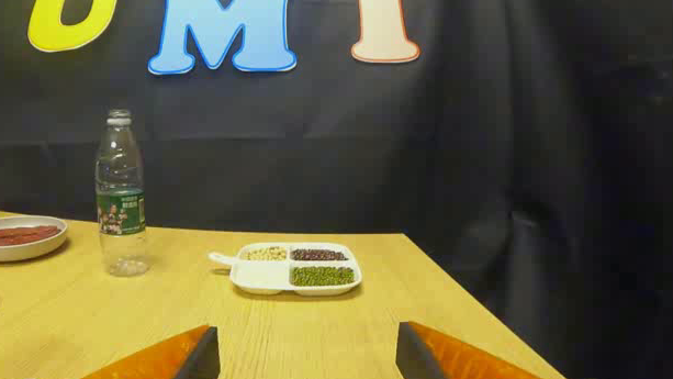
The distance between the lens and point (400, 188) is 82.6 centimetres.
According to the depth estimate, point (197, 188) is 74.1 centimetres from the camera.
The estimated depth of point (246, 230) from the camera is 77.2 centimetres.
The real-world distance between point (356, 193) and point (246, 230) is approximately 26.2 centimetres.
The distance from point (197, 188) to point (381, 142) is 42.8 centimetres.
